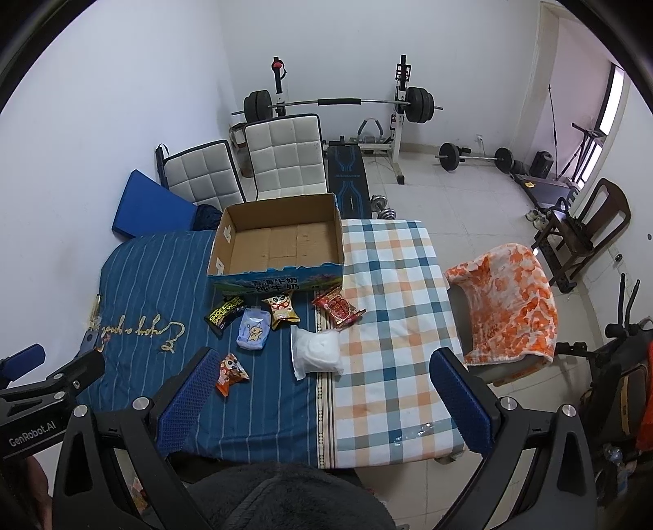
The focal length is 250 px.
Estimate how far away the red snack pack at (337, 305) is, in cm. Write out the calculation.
Physical size ≈ 10.0 cm
Endpoints: (326, 293), (353, 321)
Size in the image = √((353 - 326)² + (321 - 293)²) = 39 px
Distance = focal length × physical size / size in the image = 250 × 10.0 / 39 = 64.1 cm
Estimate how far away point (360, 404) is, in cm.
51.1
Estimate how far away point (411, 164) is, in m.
2.215
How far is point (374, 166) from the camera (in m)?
2.214
